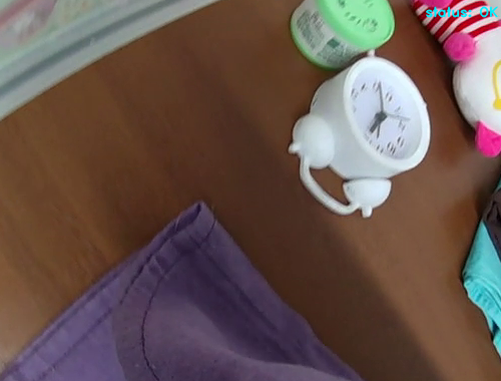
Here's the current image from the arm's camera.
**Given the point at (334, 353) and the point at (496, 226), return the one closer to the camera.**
point at (334, 353)

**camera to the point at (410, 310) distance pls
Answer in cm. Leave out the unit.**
30.5

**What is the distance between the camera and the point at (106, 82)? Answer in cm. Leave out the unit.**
24.1

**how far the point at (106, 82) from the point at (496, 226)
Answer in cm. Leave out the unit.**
35.0

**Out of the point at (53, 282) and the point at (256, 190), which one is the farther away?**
point at (256, 190)

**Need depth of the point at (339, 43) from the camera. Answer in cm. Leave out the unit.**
28.3

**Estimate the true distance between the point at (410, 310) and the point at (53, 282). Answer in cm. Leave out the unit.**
25.6

